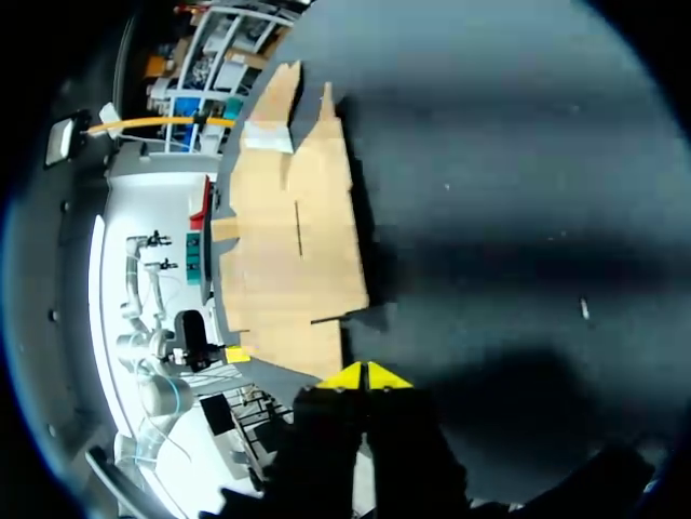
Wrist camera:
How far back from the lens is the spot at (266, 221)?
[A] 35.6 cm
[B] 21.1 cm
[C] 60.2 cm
B
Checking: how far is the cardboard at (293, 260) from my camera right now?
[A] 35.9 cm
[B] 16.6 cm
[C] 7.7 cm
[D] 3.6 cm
B
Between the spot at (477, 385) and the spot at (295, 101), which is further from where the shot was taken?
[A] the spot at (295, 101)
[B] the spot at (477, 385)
A
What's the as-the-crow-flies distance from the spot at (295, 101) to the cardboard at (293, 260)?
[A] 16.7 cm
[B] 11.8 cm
A
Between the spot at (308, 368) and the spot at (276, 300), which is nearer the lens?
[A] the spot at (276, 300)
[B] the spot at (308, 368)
B
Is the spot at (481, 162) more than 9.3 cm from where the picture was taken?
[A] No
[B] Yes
A
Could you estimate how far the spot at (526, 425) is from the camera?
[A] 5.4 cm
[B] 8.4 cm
A
